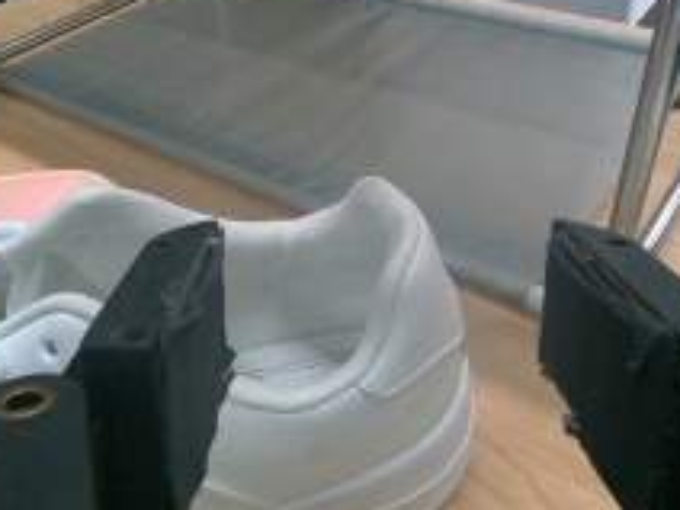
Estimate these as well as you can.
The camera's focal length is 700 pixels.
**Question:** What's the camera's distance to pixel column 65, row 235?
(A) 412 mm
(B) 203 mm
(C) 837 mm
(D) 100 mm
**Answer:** B

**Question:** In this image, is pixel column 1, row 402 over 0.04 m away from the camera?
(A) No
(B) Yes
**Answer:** B

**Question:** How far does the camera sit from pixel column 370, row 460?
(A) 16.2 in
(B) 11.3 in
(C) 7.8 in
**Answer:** C

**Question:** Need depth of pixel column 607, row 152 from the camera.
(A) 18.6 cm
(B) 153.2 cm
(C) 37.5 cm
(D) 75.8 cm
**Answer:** C

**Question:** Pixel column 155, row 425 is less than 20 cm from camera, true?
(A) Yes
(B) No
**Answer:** A

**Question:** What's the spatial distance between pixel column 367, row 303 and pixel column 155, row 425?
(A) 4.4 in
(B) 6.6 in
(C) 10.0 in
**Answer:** B

